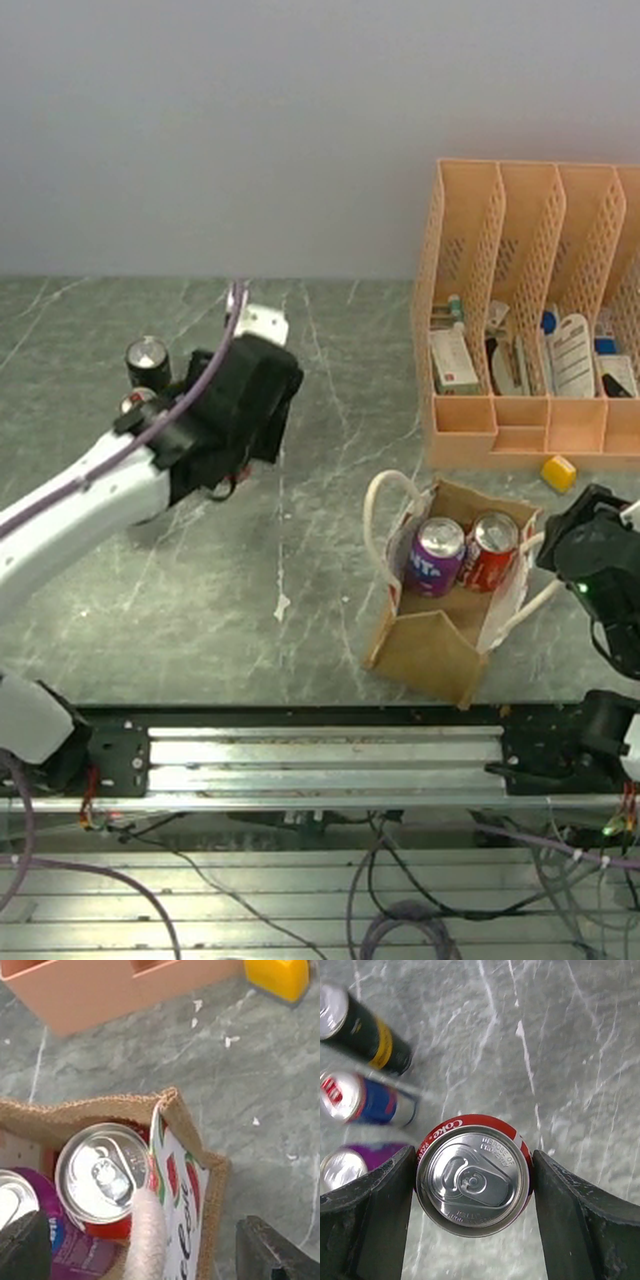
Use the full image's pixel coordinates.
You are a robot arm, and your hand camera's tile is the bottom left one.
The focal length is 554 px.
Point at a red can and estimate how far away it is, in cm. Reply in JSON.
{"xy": [104, 1171], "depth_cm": 28.9}
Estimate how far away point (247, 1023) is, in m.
0.414
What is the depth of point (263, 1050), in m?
0.406
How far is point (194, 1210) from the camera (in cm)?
32.8
